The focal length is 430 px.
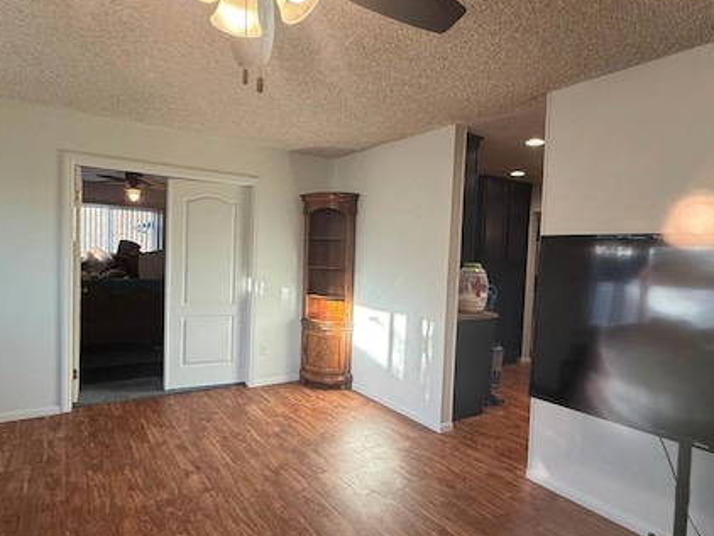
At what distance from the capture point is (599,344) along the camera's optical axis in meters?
1.89

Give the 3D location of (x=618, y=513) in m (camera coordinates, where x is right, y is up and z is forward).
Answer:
(1.39, -1.31, 2.28)

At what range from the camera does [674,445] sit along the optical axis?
6.87 ft

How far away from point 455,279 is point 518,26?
6.21ft

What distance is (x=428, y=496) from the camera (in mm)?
2456

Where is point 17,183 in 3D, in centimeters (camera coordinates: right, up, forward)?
(-258, 64, 324)

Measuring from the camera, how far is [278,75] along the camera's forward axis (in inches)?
98.6

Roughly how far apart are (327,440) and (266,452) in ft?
1.50

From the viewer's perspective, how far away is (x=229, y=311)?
4.35m

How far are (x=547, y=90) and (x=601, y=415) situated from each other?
1869 mm

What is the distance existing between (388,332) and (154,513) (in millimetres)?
2289

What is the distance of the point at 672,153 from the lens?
210cm

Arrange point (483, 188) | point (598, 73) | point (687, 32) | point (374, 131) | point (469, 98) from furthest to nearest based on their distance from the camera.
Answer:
1. point (483, 188)
2. point (374, 131)
3. point (469, 98)
4. point (598, 73)
5. point (687, 32)

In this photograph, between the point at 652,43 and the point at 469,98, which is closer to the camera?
the point at 652,43

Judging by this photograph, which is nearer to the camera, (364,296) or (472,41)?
(472,41)

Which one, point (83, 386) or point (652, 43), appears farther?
point (83, 386)

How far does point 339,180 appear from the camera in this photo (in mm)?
4668

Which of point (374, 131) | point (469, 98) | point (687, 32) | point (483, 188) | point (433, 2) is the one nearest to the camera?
point (433, 2)

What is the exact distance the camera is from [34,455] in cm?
274

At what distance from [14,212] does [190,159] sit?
4.55 ft

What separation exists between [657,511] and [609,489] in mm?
222

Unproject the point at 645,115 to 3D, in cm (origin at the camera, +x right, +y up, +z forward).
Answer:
(147, 78, 221)

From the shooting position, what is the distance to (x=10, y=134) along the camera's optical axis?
3192 mm
